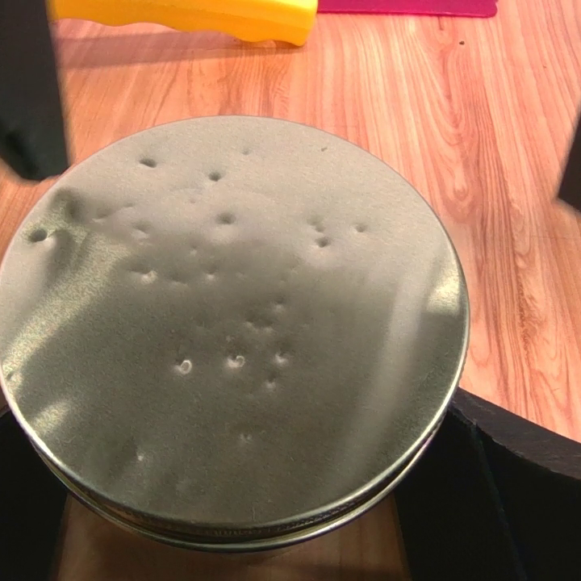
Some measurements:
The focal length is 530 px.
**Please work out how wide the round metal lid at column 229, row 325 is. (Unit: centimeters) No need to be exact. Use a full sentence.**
To fit around the round metal lid at column 229, row 325, the fingers should spread 8 cm.

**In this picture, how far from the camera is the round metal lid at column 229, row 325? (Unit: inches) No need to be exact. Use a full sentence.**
The z-distance from the camera to the round metal lid at column 229, row 325 is 3 in.

